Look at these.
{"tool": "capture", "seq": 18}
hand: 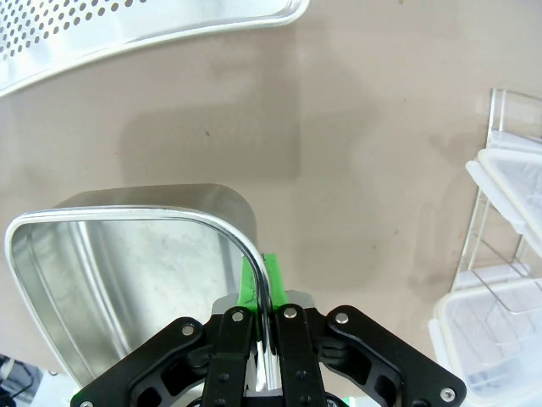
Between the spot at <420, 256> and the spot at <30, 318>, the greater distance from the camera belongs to the spot at <30, 318>.
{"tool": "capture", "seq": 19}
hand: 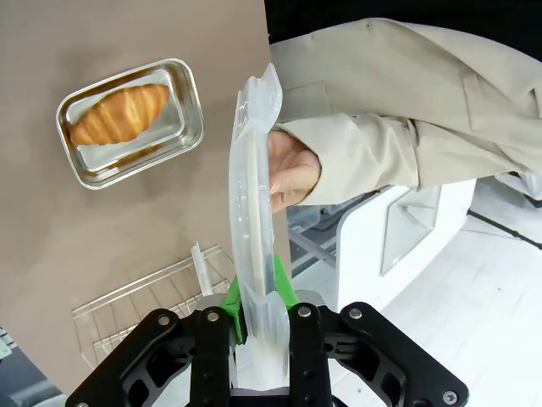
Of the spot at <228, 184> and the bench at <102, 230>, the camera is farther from the spot at <228, 184>.
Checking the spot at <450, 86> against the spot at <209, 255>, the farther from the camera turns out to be the spot at <209, 255>.
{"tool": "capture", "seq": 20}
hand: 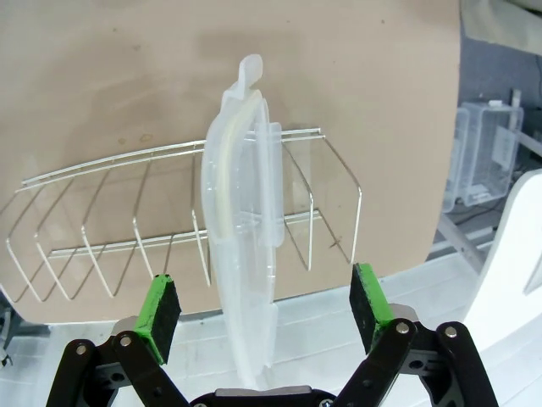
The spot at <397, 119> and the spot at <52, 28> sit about 32.6 centimeters from each other.
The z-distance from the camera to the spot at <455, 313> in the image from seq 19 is 159.5 centimeters.
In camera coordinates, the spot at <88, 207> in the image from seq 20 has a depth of 26.3 centimeters.
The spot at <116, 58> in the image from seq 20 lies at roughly 20.4 centimeters from the camera.
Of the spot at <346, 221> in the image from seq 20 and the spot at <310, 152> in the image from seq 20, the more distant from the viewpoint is the spot at <346, 221> in the image from seq 20.
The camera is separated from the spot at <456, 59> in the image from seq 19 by 35.6 centimeters.
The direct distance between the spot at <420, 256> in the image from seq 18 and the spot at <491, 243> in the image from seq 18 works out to 9.7 centimeters.
